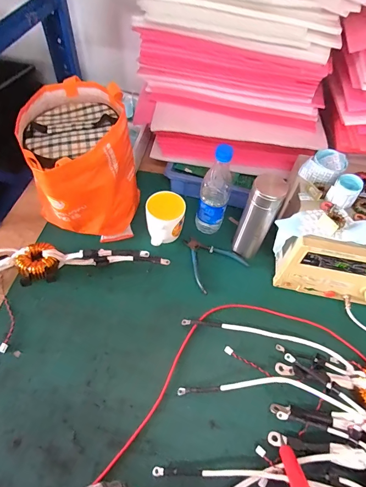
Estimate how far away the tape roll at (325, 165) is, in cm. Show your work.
Edges: (338, 151), (309, 182)
Real size ≈ 8.4 cm
Size in the image = √((338 - 309)² + (182 - 151)²) = 42 px
Focal length ≈ 310 px
Distance = focal length · real size / size in the image = 310 · 8.4 / 42 = 62.0 cm
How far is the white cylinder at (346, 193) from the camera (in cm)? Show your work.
Edges: (356, 174), (335, 205)
Real size ≈ 6.9 cm
Size in the image = √((356 - 335)² + (205 - 174)²) = 37 px
Distance = focal length · real size / size in the image = 310 · 6.9 / 37 = 57.8 cm
